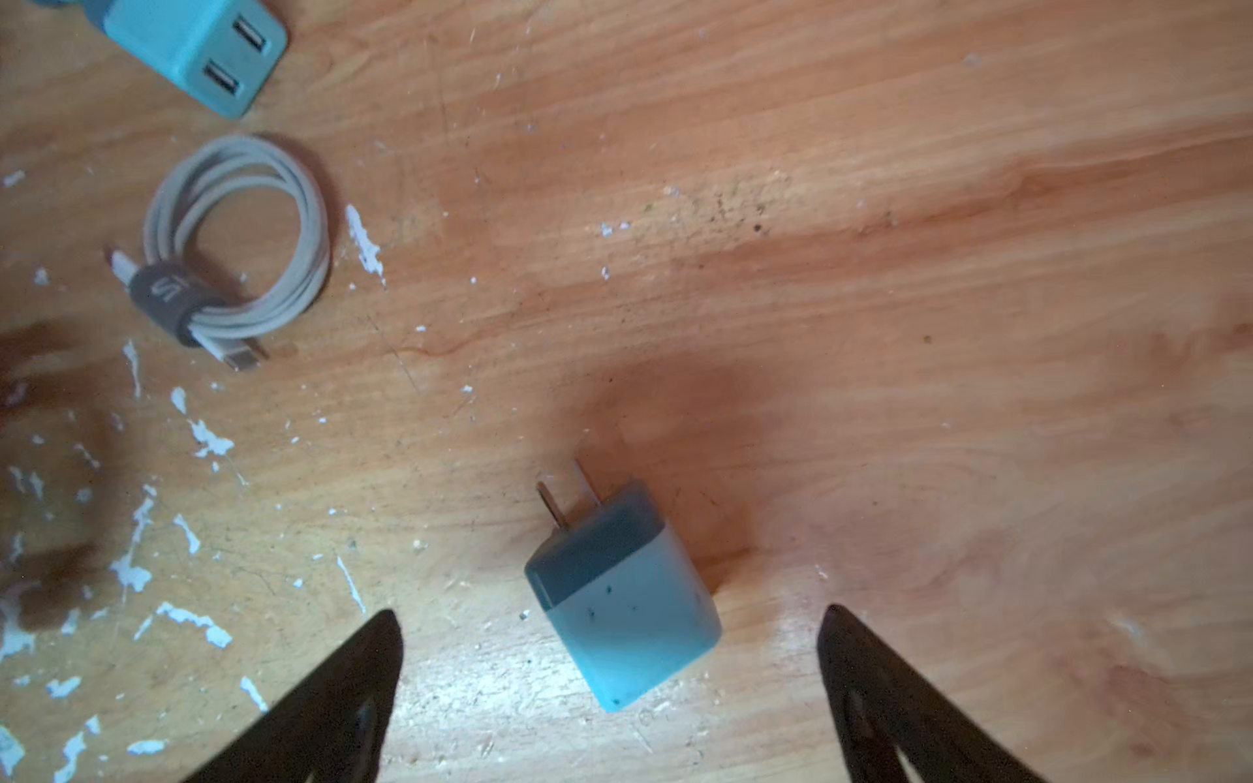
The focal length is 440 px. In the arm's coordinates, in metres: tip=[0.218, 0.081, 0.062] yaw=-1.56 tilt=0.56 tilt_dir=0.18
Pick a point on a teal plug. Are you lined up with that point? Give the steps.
Teal plug: pixel (611, 575)
Spot straight below the gripper: (625, 588)
Gap right in the image ≈ -0.004 m
Gap up in the image ≈ 0.004 m
Image right, in the arm's axes = (cos(yaw), sin(yaw)) = (cos(-1.56), sin(-1.56)) = (0.011, -1.000)
Image up, in the arm's axes = (-sin(yaw), cos(yaw)) = (1.000, 0.011)
Move = gap right * image right + gap up * image up = -0.004 * (0.011, -1.000) + 0.004 * (1.000, 0.011) = (0.004, 0.004) m
New position = tip + move = (0.218, 0.081) + (0.004, 0.004) = (0.222, 0.085) m
Length of the move = sqrt(0.004^2 + 0.004^2) = 0.006 m
Lined up (within 0.02 m)? 0.006 < 0.02, so yes
